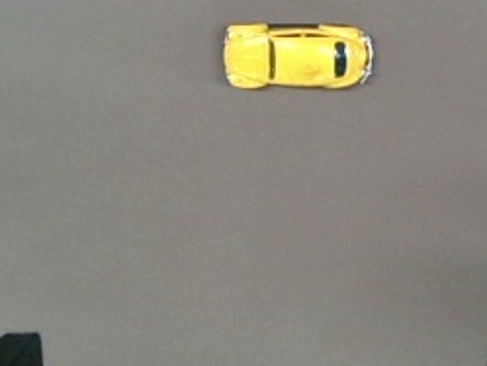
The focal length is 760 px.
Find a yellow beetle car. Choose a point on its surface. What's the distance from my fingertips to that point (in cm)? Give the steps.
Where the fingertips would meet: at (271, 355), depth ≈ 16.4 cm
Yellow beetle car: at (266, 55), depth ≈ 54.5 cm
Forward = object depth - fingertip depth = 54.5 - 16.4 = 38.1 cm
Right of the fingertips ≈ -2.9 cm
Down from the fingertips ≈ -7.7 cm
Distance = sqrt(forward^2 + right^2 + down^2) = sqrt(38.1^2 + (-2.9)^2 + (-7.7)^2) = 39.0 cm
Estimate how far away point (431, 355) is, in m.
0.61
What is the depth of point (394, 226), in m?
0.60
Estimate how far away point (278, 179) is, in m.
0.59
